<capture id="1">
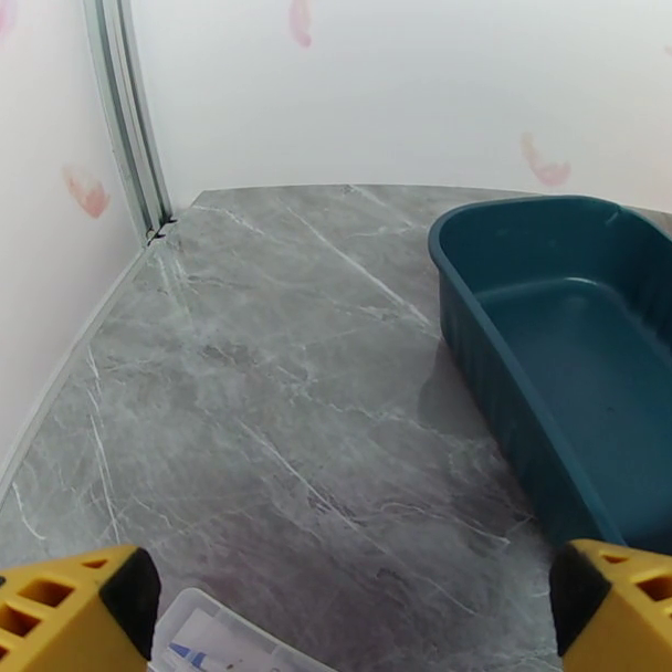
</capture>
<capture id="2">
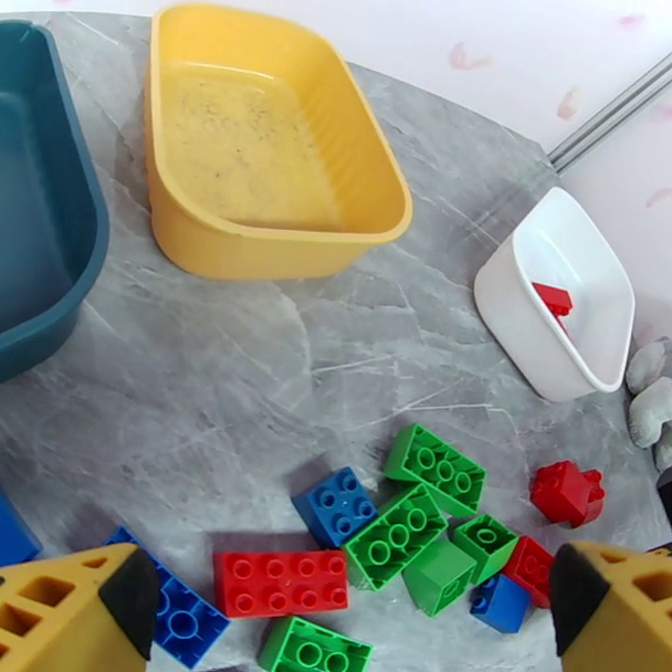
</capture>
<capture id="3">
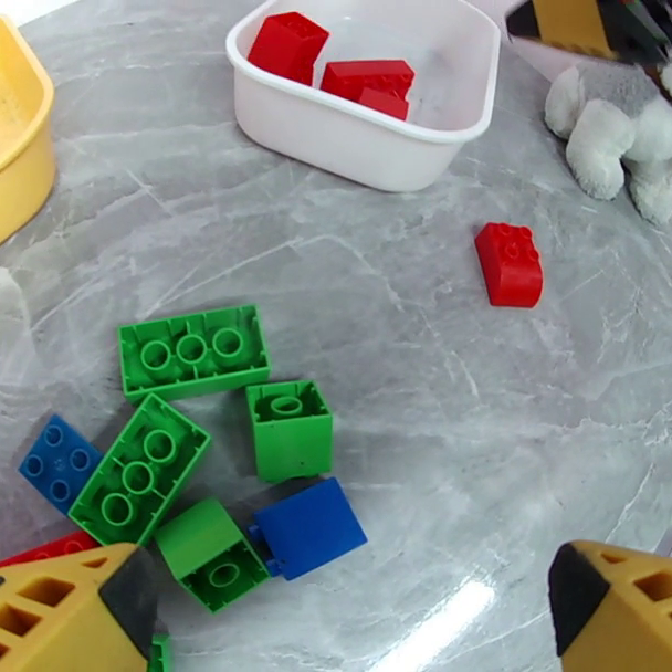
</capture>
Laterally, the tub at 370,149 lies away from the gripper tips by 0.7 cm to the right.
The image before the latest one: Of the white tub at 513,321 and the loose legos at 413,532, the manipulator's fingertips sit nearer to the loose legos.
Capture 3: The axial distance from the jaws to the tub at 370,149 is 19.9 cm.
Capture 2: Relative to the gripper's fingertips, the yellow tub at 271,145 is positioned 6.6 cm to the left, 6.9 cm up and 30.8 cm forward.
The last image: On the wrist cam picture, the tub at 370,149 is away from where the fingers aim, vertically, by 7.0 cm up.
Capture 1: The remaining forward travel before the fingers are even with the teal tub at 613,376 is 14.5 cm.
